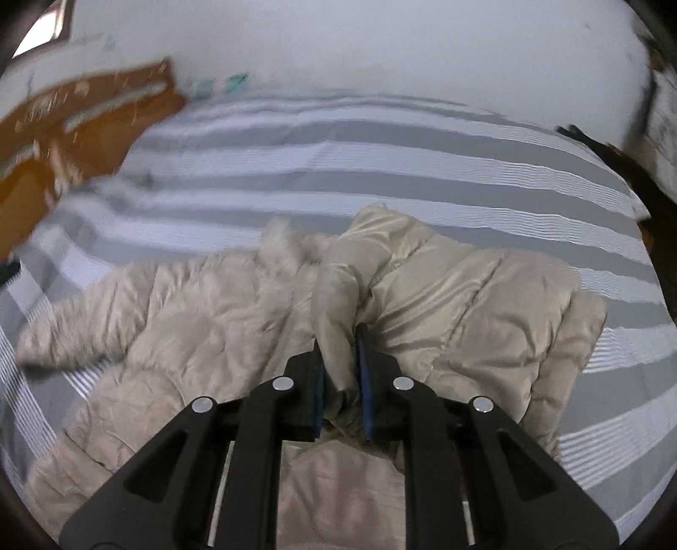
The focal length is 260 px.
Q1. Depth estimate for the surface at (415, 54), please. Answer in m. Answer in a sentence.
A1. The estimated depth of the surface at (415, 54) from the camera is 0.873 m.

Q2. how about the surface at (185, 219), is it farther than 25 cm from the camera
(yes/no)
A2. yes

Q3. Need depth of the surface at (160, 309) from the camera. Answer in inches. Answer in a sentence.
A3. From the viewpoint of this photo, the surface at (160, 309) is 11.6 in away.

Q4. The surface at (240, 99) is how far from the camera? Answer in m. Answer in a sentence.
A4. Looking through the camera, the surface at (240, 99) is about 0.929 m away.

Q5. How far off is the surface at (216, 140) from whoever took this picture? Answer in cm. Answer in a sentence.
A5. The z-distance from the camera to the surface at (216, 140) is 75.0 cm.

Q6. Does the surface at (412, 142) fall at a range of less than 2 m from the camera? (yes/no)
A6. yes

